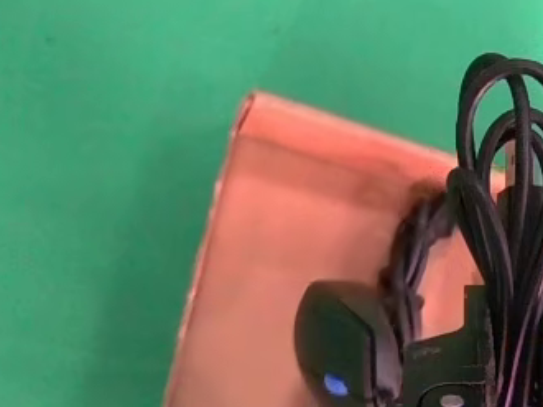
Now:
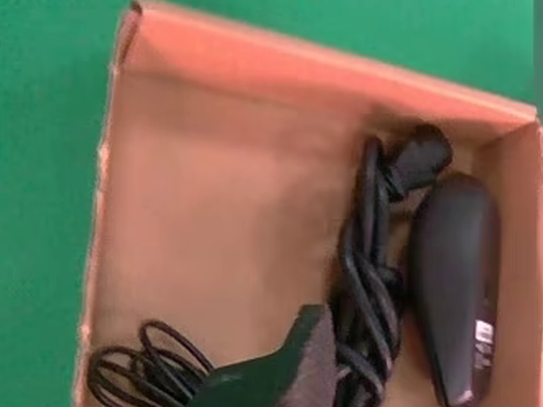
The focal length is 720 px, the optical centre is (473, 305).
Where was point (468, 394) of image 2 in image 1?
hidden
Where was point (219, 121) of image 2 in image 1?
[300, 171]
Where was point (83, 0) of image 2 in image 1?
[221, 84]
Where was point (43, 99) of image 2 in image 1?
[186, 146]
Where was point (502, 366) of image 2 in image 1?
hidden
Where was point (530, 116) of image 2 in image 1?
hidden
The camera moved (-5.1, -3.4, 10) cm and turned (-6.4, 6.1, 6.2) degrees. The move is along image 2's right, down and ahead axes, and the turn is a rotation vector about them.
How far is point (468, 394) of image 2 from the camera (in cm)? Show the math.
Match in image 1: hidden, so can't triangulate
Depth by eye ~ 31.5 cm
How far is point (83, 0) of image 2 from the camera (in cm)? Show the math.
Match in image 1: (221, 84)
Lens distortion: small
Without the rotation = (221, 84) rotated by (6.4, -6.1, -6.2) degrees = (89, 16)
Disparity in y = 16 - 0 = 16 px
Pixels from centre = 16 - 305 = -289 px
Depth = (focal length * move down - pixels from centre * move ahead) / disparity = (720 * (-3.4) - (-289) * 10) / 16 = (-2448 - (-2890)) / 16 = 442 / 16 = 27.6 cm
